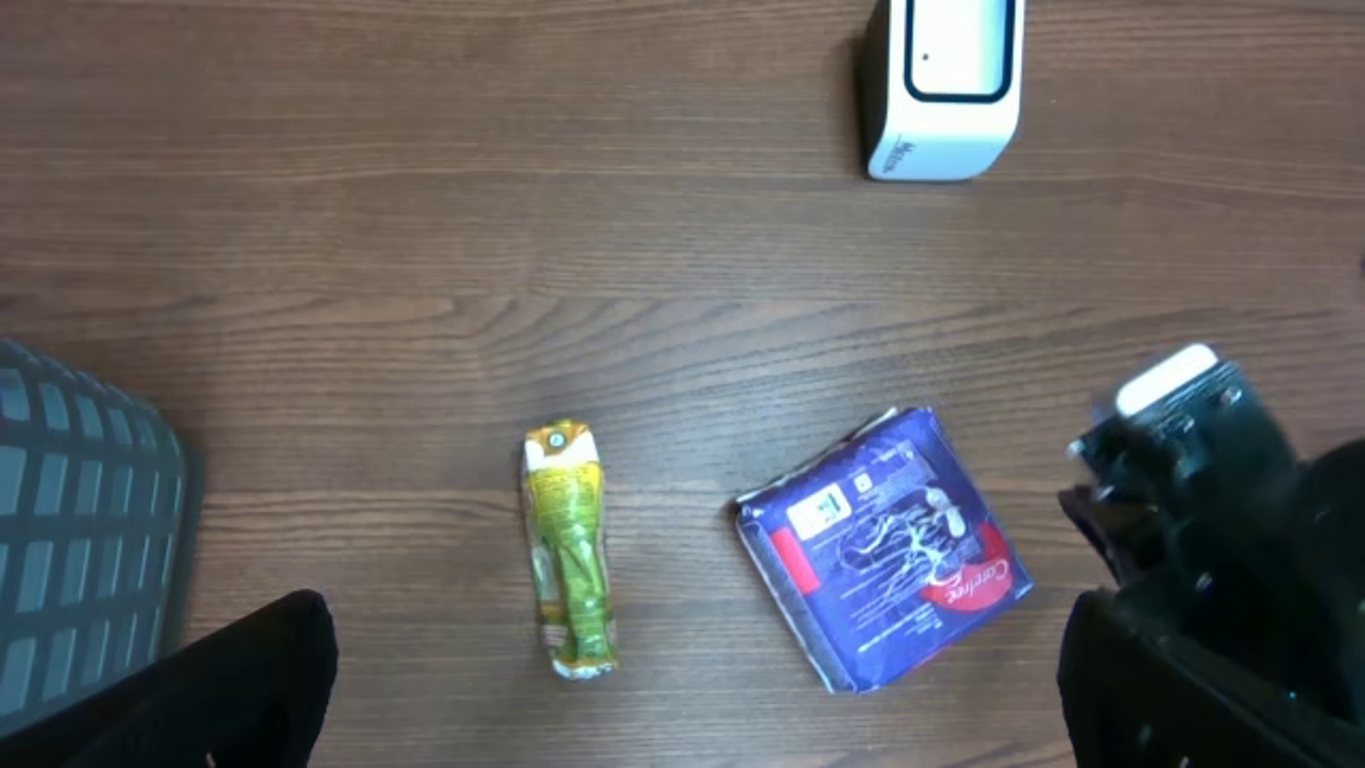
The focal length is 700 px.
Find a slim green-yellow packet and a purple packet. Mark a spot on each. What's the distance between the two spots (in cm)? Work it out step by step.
Slim green-yellow packet: pixel (561, 468), depth ≈ 37.8 cm
Purple packet: pixel (879, 547), depth ≈ 38.4 cm
Gap in the image plane ≈ 18.1 cm
Depth gap = 38.4 - 37.8 = 0.6 cm
Total distance = √(gap in the image plane² + depth gap²) = √(18.1² + 0.6²) = 18.1 cm
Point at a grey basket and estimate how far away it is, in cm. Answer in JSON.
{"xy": [101, 476], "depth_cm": 31.3}
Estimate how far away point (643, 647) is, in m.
0.418
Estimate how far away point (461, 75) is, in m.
0.477
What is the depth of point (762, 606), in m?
0.429
